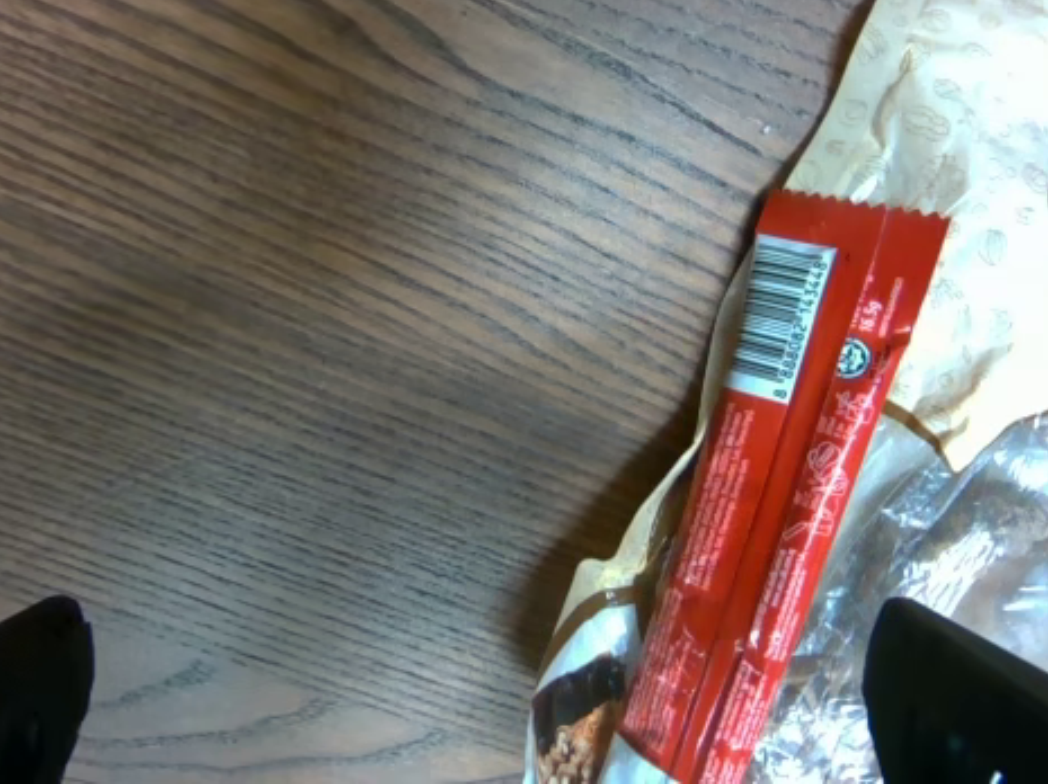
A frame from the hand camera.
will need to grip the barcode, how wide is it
1.3 cm

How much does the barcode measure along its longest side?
3.2 cm

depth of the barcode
14.8 cm

